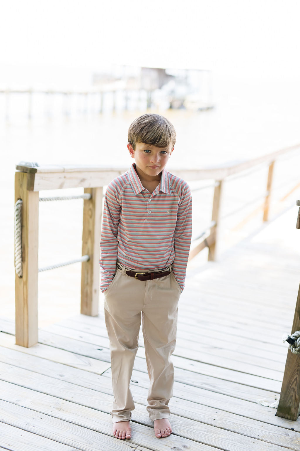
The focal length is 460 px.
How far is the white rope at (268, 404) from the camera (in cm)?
172.6
